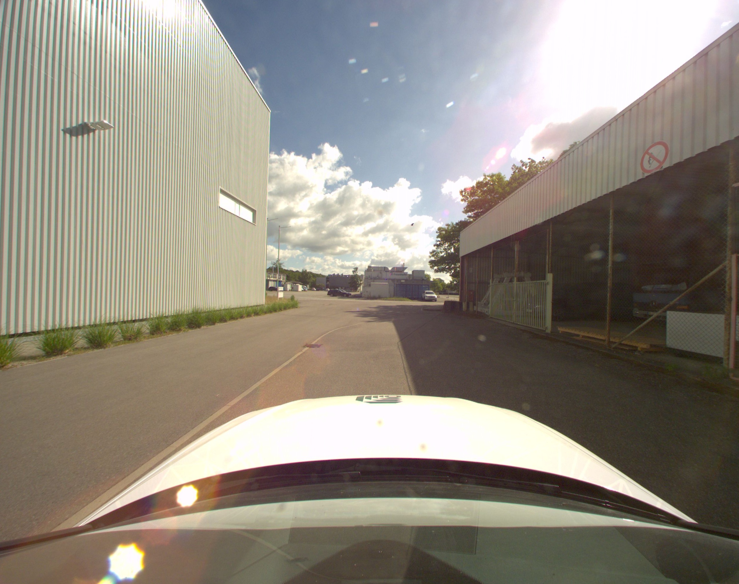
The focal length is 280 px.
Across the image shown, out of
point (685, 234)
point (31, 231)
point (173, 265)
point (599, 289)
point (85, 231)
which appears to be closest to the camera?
point (31, 231)

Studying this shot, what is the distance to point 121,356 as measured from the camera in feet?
18.9

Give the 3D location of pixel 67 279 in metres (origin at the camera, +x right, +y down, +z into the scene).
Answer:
(-8.59, -0.29, 7.75)

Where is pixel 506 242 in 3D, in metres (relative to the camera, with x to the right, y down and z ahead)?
(9.44, -3.35, 19.77)

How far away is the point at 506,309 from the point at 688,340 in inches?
284

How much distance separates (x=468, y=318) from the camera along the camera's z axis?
14972 millimetres

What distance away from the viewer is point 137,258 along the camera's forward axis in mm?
9903

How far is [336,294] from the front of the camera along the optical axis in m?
57.1

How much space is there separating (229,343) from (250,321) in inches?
188

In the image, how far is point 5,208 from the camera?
645 cm

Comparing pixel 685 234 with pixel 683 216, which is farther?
pixel 685 234

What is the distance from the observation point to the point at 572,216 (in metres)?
13.9

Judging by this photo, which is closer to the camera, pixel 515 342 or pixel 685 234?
pixel 515 342

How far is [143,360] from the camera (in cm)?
558

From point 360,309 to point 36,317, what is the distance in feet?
52.7

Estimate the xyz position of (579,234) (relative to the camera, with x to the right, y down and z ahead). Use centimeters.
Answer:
(1268, -340, 1713)

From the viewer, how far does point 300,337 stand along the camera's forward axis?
9042 millimetres

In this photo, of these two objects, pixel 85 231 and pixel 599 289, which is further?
pixel 599 289

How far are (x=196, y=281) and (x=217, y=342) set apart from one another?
698 cm

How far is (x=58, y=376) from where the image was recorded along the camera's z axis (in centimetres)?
451

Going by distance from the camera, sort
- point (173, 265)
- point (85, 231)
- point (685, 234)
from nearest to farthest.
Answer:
1. point (85, 231)
2. point (173, 265)
3. point (685, 234)

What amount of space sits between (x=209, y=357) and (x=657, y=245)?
79.4 ft

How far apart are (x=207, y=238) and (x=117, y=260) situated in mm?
4897
